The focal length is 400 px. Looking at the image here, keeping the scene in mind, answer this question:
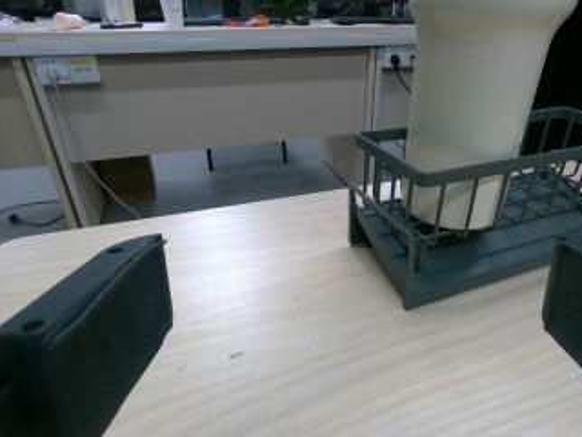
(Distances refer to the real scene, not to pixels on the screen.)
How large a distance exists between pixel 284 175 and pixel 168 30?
0.941 meters

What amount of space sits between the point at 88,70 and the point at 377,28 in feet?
3.491

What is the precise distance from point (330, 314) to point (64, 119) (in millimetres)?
1386

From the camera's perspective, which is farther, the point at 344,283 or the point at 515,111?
the point at 344,283

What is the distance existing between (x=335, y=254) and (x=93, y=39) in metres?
1.255

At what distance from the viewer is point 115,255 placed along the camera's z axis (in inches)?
3.25

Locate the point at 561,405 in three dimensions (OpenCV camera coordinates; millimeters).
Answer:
(151, 105, 207)

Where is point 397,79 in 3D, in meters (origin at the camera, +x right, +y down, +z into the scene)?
(0.443, -0.577, 1.601)

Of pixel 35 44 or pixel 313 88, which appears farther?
pixel 313 88

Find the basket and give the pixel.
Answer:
(502, 210)

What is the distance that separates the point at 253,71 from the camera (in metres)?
1.448

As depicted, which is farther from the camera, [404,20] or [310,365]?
[404,20]

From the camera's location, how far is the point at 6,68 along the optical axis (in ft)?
4.095

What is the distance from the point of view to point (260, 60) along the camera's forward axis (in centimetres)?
143.5

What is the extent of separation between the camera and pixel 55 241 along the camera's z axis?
38.9 centimetres

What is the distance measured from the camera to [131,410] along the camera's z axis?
22.2cm

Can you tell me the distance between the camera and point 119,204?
6.075ft

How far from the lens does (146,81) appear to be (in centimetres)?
137.1
